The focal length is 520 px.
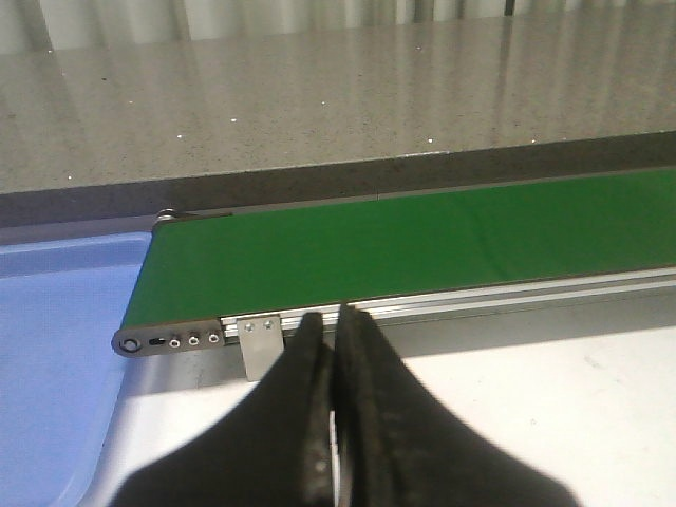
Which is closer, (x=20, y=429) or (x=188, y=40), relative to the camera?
(x=20, y=429)

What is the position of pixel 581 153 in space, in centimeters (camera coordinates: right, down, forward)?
(26.6, -8.4, 57.2)

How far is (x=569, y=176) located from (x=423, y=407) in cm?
56.2

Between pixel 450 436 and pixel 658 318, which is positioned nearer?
pixel 450 436

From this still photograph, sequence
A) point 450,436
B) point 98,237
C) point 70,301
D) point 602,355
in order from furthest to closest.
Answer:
point 98,237, point 70,301, point 602,355, point 450,436

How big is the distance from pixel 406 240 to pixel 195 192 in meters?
0.236

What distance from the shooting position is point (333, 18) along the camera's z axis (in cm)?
110.1

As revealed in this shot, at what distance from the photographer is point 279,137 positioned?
2.019 ft

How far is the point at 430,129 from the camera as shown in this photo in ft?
1.994

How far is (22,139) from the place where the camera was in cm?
65.6

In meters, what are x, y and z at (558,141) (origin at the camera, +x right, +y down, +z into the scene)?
(0.236, -0.096, 0.561)

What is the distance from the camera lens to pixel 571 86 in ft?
2.317

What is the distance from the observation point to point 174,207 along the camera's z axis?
22.07 inches

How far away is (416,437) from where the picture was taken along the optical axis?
0.071 metres

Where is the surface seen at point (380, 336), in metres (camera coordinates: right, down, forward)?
(0.009, 0.022, 0.105)

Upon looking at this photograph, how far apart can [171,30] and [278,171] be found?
706 millimetres

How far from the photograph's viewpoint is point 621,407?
0.387m

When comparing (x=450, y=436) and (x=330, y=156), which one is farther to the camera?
(x=330, y=156)

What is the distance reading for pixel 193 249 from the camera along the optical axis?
0.472 metres

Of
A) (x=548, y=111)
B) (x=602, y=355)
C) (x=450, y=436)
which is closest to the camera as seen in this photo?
(x=450, y=436)

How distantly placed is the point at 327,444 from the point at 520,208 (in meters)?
0.448

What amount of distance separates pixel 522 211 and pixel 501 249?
68 millimetres

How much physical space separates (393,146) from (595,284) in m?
0.254
